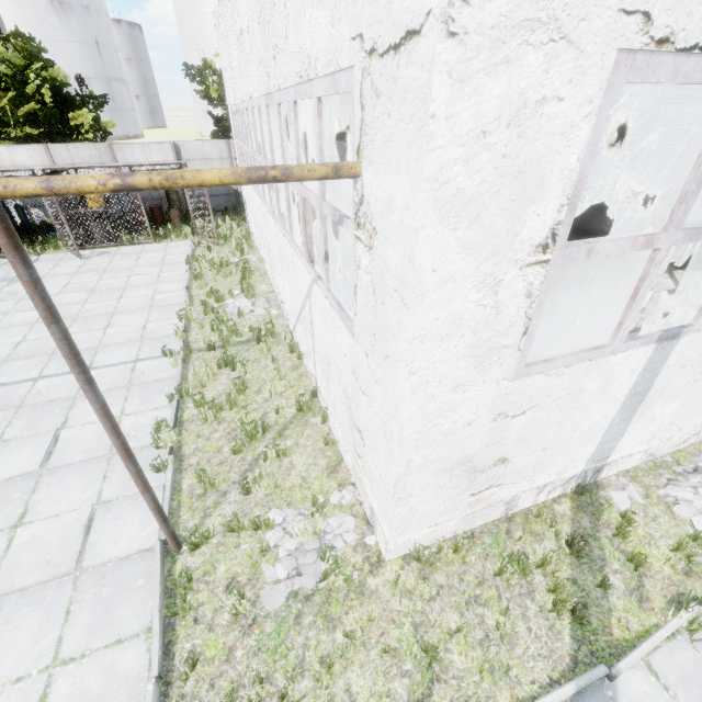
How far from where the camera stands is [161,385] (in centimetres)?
768

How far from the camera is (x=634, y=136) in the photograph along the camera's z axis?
13.3 meters

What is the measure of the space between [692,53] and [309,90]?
3.33 m

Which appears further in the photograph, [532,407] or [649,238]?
[532,407]

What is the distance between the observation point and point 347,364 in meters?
4.58

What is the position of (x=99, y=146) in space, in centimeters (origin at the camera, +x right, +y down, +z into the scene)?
(-1295, -1053, 1806)

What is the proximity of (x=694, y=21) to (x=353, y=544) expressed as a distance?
574 centimetres

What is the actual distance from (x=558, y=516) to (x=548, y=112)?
524cm

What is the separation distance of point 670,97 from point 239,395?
1221 inches

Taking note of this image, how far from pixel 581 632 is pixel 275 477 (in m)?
4.21

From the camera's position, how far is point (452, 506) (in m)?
4.43

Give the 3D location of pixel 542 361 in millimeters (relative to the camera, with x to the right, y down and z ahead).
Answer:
(1934, 105, 3547)

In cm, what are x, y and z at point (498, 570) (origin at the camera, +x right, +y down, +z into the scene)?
(184, 274, 437)

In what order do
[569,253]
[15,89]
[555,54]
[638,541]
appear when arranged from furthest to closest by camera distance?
[15,89] → [638,541] → [569,253] → [555,54]

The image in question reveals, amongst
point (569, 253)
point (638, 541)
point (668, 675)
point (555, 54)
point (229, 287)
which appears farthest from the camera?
point (229, 287)

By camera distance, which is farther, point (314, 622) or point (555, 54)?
point (314, 622)

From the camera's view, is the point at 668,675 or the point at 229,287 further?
the point at 229,287

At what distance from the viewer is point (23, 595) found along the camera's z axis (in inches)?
171

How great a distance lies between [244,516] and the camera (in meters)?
5.17

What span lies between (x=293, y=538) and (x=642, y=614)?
14.1 ft

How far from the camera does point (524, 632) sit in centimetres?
385

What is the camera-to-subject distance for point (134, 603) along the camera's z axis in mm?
4250

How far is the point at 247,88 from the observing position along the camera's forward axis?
865cm
